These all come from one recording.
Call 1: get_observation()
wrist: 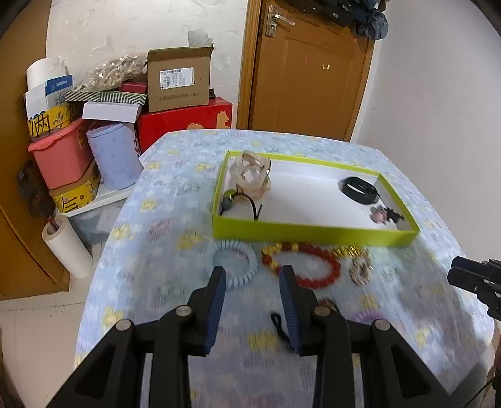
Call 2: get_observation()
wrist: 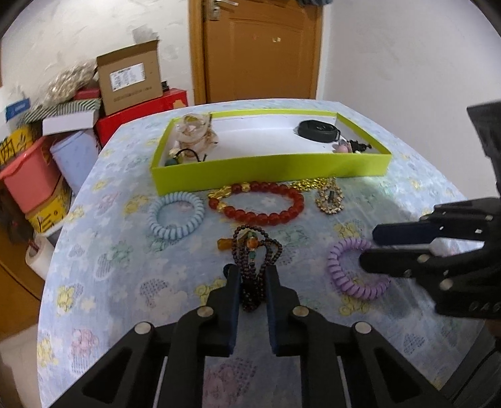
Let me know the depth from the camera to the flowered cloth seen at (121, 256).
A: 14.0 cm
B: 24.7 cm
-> A
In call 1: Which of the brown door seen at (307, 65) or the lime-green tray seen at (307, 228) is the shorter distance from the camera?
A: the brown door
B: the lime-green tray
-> B
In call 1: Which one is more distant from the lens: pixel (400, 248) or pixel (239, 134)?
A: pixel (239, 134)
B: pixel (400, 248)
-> A
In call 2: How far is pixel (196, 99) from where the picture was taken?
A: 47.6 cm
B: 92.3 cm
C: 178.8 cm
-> B
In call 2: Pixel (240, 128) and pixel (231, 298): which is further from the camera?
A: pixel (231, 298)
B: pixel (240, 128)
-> B
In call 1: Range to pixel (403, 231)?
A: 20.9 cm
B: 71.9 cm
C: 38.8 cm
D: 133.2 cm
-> A
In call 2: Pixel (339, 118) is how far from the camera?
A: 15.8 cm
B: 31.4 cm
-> B
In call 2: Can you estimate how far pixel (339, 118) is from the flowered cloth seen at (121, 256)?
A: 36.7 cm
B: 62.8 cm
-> A
